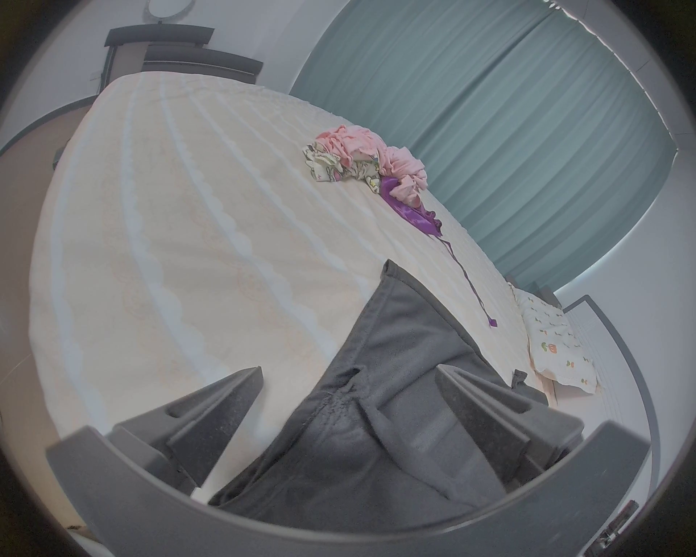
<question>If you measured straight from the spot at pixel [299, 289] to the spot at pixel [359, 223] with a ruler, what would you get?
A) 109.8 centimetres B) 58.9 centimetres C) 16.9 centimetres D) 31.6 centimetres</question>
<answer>C</answer>
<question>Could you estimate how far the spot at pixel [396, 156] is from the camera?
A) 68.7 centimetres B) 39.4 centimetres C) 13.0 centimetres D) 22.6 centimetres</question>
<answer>B</answer>
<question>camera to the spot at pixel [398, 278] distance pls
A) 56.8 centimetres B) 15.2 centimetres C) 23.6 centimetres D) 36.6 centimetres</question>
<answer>C</answer>
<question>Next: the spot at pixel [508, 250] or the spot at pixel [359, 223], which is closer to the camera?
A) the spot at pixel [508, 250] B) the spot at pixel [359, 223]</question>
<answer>B</answer>
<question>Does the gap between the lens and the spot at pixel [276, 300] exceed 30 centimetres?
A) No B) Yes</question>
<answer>A</answer>
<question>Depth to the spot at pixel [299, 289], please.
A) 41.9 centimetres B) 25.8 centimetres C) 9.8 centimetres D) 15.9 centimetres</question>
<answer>D</answer>
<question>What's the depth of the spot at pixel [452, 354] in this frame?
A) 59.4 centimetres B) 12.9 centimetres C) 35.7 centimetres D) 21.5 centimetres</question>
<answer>D</answer>
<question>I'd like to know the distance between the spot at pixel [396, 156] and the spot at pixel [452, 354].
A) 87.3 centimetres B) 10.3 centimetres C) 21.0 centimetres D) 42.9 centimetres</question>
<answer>D</answer>
